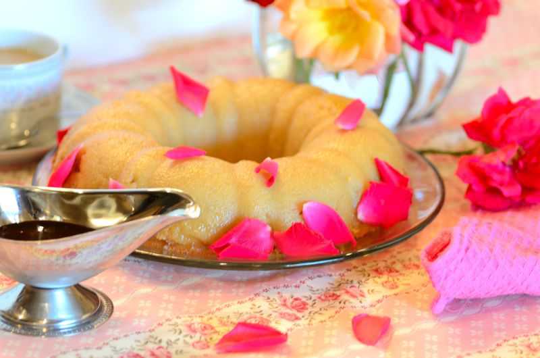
### how big is the clear glass jar lengthwise
roughly 0.171 meters

### Let me know the length of the plate rim located at (291,263).
roughly 0.272 meters

### Depth to the clear glass jar, please.
roughly 1.122 meters

### Which one is physically bigger: the pink rose petal located at (250,338), or the glass serving plate?
the glass serving plate

